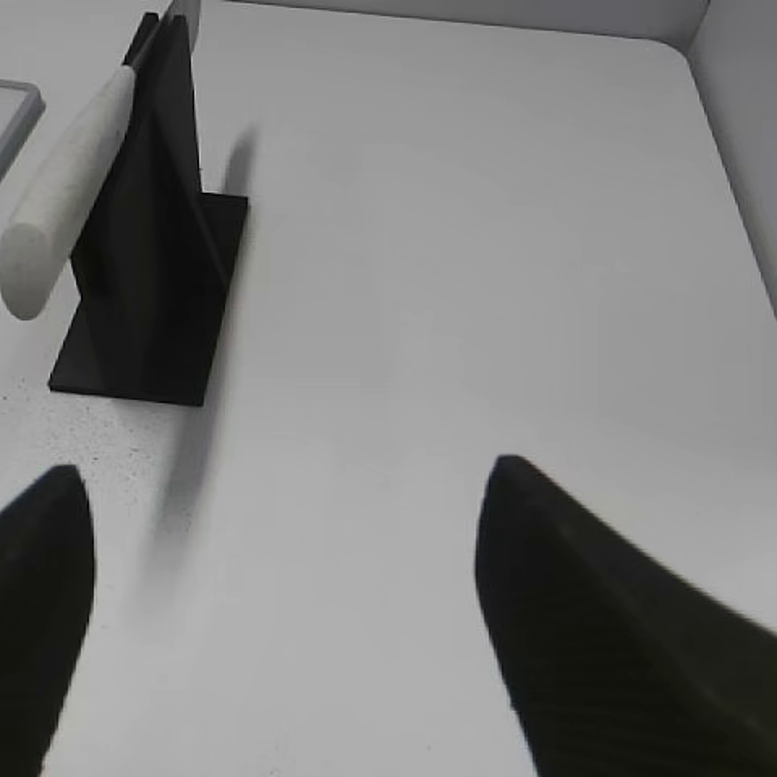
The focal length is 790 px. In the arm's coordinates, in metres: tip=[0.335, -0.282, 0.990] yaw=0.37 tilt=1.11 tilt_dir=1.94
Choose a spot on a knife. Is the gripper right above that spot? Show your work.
Knife: at (46, 225)
Spot straight below the gripper: below the image
Gap right in the image ≈ -0.077 m
Gap up in the image ≈ 0.142 m
Image right, in the arm's axes = (cos(yaw), sin(yaw)) = (cos(0.37), sin(0.37)) = (0.932, 0.362)
Image up, in the arm's axes = (-sin(yaw), cos(yaw)) = (-0.362, 0.932)
Move = gap right × image right + gap up × image up = -0.077 × (0.932, 0.362) + 0.142 × (-0.362, 0.932) = (-0.123, 0.104) m
New position = tip + move = (0.335, -0.282) + (-0.123, 0.104) = (0.212, -0.178) m
Distance to move = √((-0.123)² + 0.104²) = 0.161 m
Lined up (within 0.02 m)? 0.161 ≥ 0.02, so no
